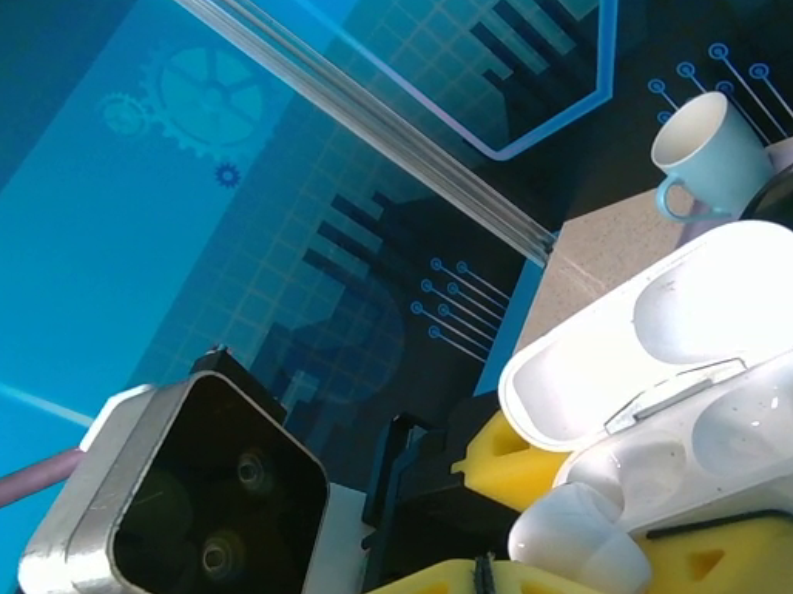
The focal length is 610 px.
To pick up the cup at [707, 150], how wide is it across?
4.1 inches

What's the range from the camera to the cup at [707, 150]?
21.4 inches

